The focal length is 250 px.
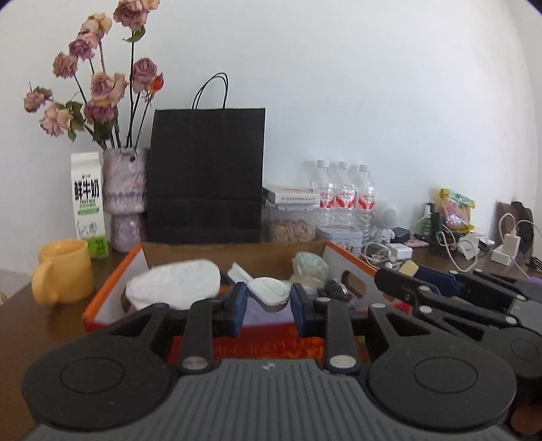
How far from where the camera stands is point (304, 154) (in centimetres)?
64.9

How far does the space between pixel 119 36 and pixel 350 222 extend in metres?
0.875

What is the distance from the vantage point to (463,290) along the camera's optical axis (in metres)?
0.139

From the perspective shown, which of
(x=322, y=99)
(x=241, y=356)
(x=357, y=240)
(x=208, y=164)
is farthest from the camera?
(x=322, y=99)

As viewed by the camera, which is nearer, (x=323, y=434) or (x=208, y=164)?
(x=323, y=434)

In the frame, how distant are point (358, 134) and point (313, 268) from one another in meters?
0.466

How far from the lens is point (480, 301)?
4.95 inches

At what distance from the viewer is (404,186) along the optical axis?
2.337 ft

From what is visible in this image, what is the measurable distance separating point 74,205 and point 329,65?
74.1cm

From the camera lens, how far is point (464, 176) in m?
0.746

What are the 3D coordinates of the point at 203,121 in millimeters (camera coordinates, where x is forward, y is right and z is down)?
(500, -144, -227)

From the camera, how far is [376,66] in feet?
2.038

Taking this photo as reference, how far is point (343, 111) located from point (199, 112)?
39.5cm

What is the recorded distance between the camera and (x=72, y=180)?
0.403 metres

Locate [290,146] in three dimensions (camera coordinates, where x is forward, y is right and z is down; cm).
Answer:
(63.9, 5.6, -21.0)

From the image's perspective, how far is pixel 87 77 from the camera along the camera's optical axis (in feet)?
1.612

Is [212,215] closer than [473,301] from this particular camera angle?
No
